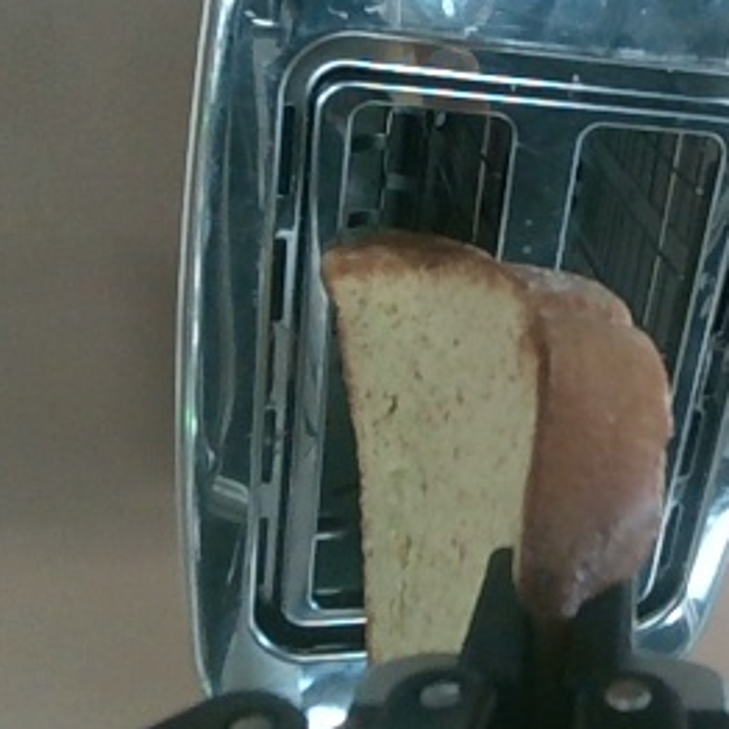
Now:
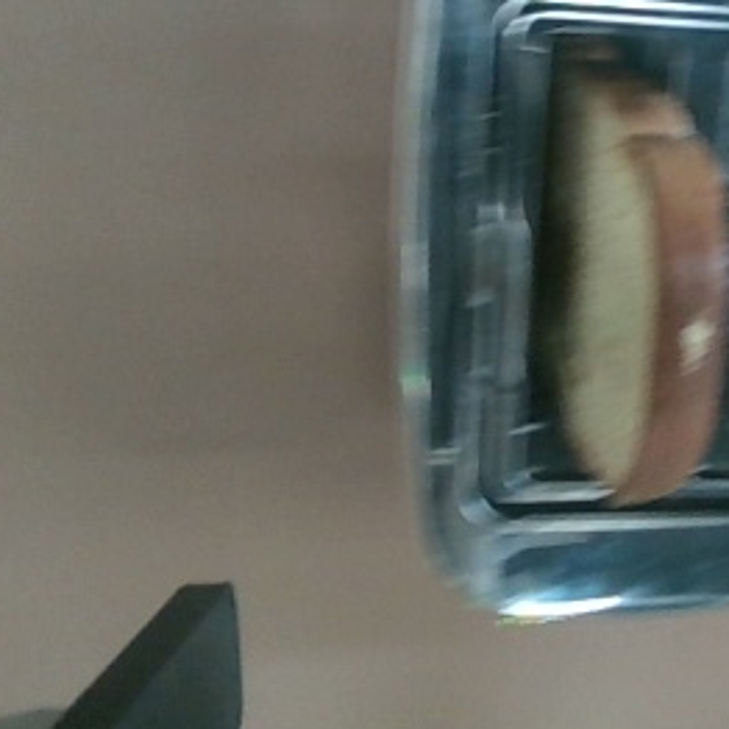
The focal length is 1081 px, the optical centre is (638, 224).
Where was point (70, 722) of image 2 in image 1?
on the gripper
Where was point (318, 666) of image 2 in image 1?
out of view
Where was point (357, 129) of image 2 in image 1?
[141, 168]
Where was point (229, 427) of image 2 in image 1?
out of view
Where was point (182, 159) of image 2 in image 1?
out of view
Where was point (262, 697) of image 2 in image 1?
out of view
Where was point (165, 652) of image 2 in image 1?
on the gripper
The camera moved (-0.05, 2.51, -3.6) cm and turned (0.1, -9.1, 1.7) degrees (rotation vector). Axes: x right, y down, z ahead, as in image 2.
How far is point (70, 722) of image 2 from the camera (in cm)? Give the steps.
Same point in image 1: it moves with the camera, so can't triangulate
Depth by eye ≈ 11.6 cm
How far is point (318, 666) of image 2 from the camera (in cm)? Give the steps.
Same point in image 1: out of view, so can't triangulate
Depth by eye ≈ 56.0 cm
